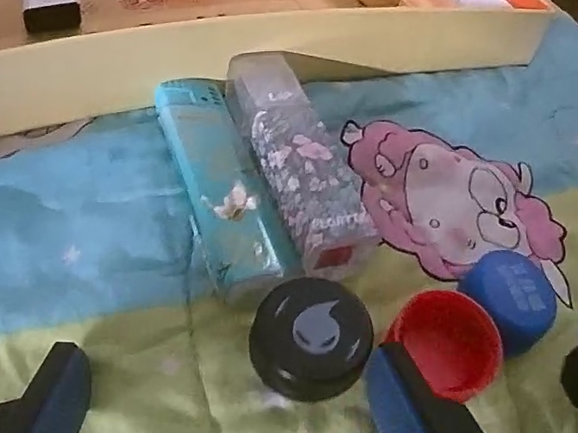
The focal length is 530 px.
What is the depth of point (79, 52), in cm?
15.2
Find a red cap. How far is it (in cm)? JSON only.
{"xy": [451, 340], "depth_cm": 12.9}
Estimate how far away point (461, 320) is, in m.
0.129
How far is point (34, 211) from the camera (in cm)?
14.8
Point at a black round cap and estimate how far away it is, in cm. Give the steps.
Position in the image: (312, 332)
Edge pixels: (287, 397), (333, 282)
Apparent size = sqrt((333 - 287)**2 + (397 - 282)**2) = 124 px
Real size ~ 3.0 cm
Distance = focal length * real size / apparent size = 530 * 3.0 / 124 = 12.8 cm
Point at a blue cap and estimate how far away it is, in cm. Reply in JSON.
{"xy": [508, 285], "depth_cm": 13.1}
